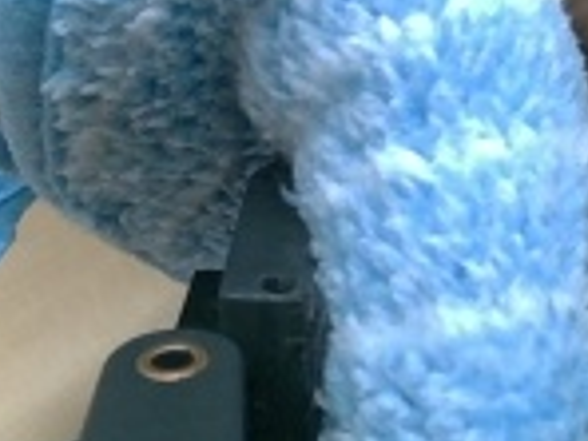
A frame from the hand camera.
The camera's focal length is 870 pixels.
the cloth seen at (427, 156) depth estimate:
2.9 inches.
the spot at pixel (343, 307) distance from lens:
3.0 inches.
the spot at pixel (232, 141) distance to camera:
3.7 inches.
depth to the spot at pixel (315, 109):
3.1 inches.
